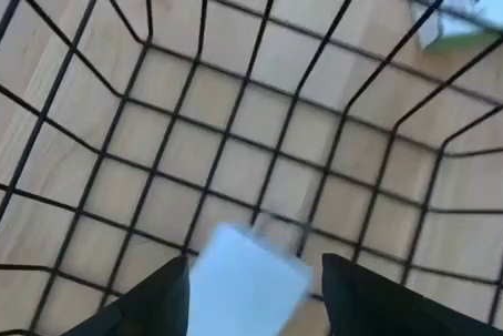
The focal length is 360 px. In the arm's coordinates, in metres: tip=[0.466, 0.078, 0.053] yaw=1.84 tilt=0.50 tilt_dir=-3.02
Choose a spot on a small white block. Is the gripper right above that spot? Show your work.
Small white block: pixel (244, 298)
Where the gripper would land: (242, 263)
Offset right in the image ≈ 0.001 m
Offset up in the image ≈ -0.013 m
Image right, in the arm's axes = (cos(yaw), sin(yaw)) = (cos(1.84), sin(1.84)) = (-0.266, 0.964)
Image up, in the arm's axes = (-sin(yaw), cos(yaw)) = (-0.964, -0.266)
Move = offset right × image right + offset up × image up = 0.001 × (-0.266, 0.964) + (-0.013) × (-0.964, -0.266) = (0.012, 0.004) m
New position = tip + move = (0.466, 0.078) + (0.012, 0.004) = (0.478, 0.082) m
Length of the move = √(0.012² + 0.004²) = 0.013 m
Lined up (within 0.02 m)? 0.013 < 0.02, so yes
